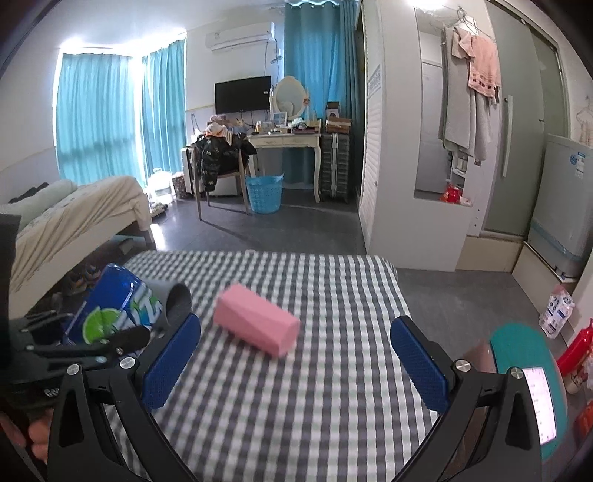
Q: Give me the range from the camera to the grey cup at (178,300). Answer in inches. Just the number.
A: 12.1
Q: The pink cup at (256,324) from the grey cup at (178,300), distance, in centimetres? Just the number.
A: 14.6
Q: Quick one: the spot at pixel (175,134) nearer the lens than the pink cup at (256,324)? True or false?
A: false
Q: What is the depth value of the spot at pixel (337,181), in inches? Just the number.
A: 86.3
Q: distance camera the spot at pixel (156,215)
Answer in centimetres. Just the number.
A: 217.5
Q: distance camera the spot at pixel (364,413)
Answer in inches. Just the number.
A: 7.4
